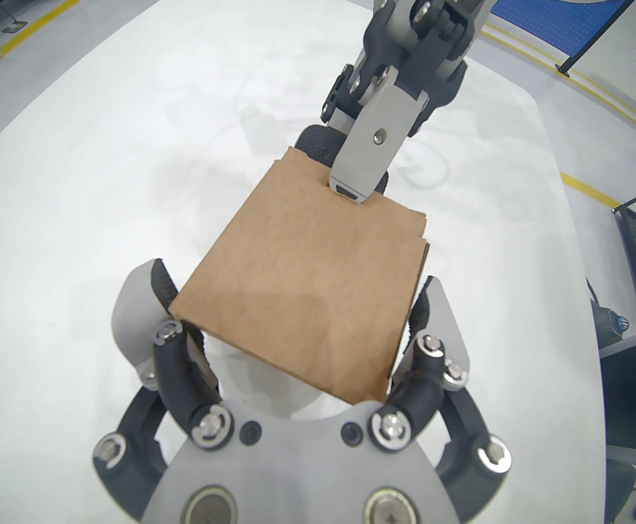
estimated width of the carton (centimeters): 8
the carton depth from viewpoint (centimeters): 9
